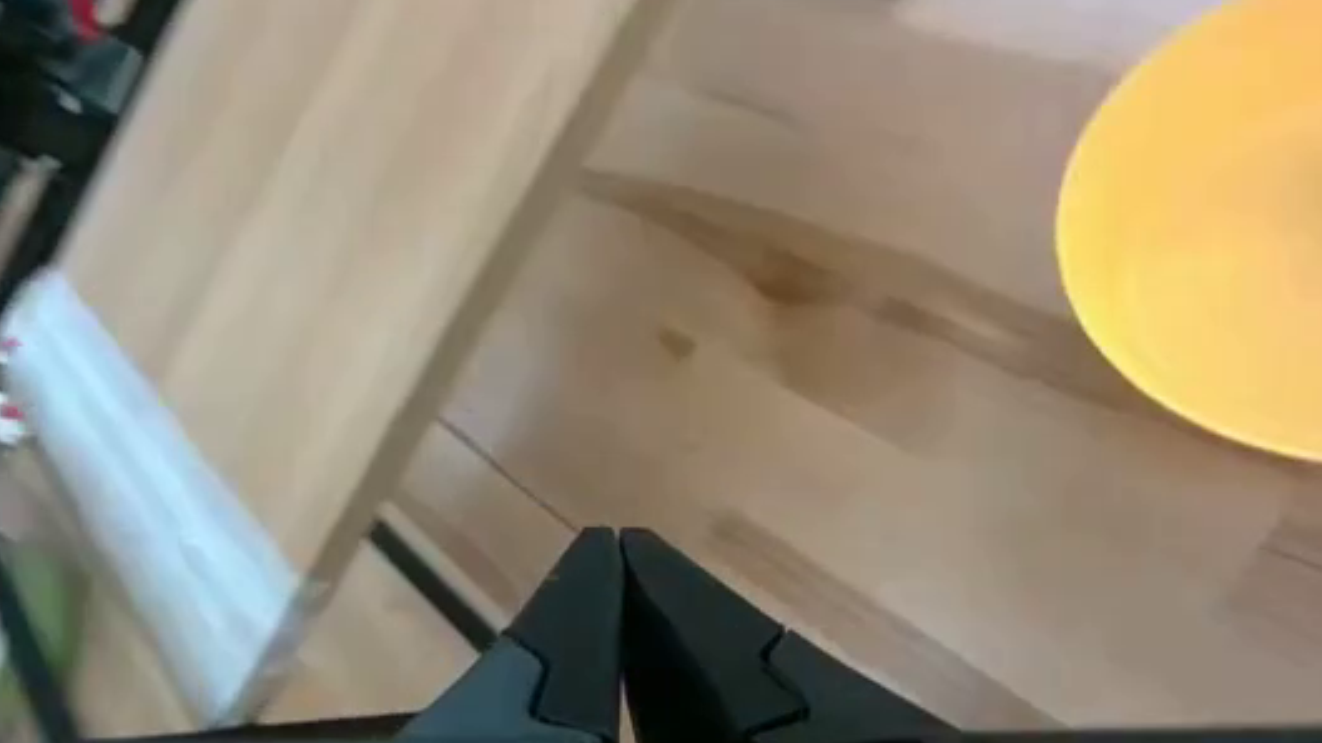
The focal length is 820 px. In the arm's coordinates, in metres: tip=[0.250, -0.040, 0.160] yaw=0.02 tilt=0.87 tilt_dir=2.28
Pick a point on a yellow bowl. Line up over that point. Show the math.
Yellow bowl: pixel (1207, 219)
Going straight down, the gripper lands at: (937, 625)
Offset right in the image ≈ 0.082 m
Offset up in the image ≈ 0.104 m
Image right, in the arm's axes = (cos(yaw), sin(yaw)) = (cos(0.02), sin(0.02)) = (1.000, 0.020)
Image up, in the arm's axes = (-sin(yaw), cos(yaw)) = (-0.020, 1.000)
Move = offset right · image right + offset up · image up = 0.082 · (1.000, 0.020) + 0.104 · (-0.020, 1.000) = (0.080, 0.106) m
New position = tip + move = (0.250, -0.040) + (0.080, 0.106) = (0.330, 0.066) m
Distance to move = √(0.080² + 0.106²) = 0.133 m
Lined up before moving (within 0.02 m)? 0.133 ≥ 0.02, so no
